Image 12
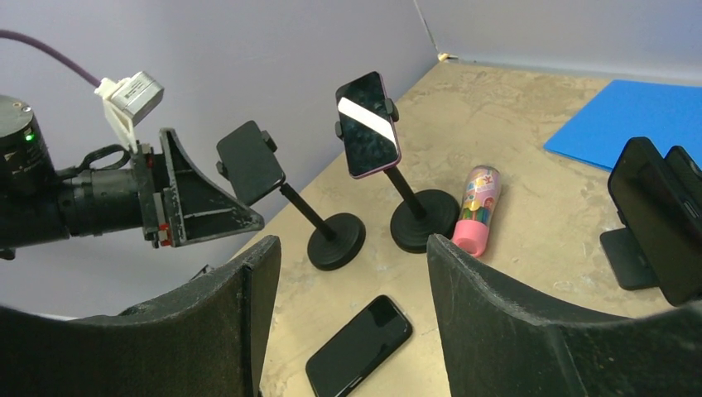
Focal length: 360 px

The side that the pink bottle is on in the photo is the right.
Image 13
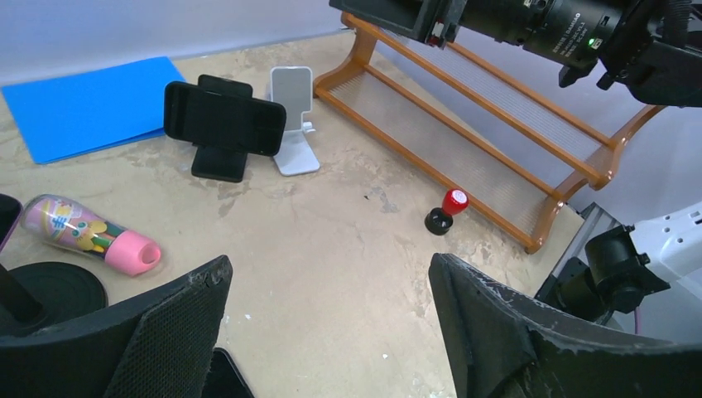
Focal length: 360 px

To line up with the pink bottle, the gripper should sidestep left.
